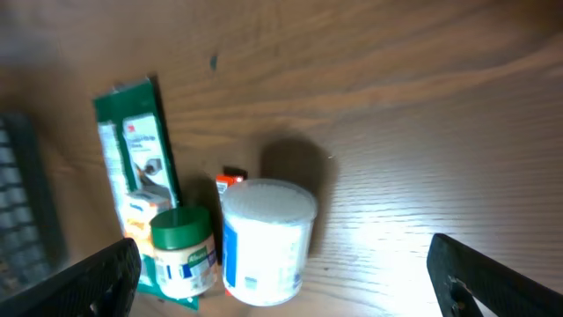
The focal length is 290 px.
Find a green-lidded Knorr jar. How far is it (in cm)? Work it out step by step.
Position in the image: (180, 225)
Endpoints: (179, 207), (189, 296)
Size in the image = √((189 − 179)² + (296 − 207)²) = 90 px
True size ≈ 9.8 cm
Distance = focal length × true size ÷ size in the image = 290 × 9.8 ÷ 90 = 31.6 cm
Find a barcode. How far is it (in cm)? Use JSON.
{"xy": [251, 282], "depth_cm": 23.0}
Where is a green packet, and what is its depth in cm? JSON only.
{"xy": [129, 117], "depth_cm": 36.4}
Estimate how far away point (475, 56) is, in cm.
18.8
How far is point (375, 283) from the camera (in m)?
0.258
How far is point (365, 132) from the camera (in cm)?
23.4
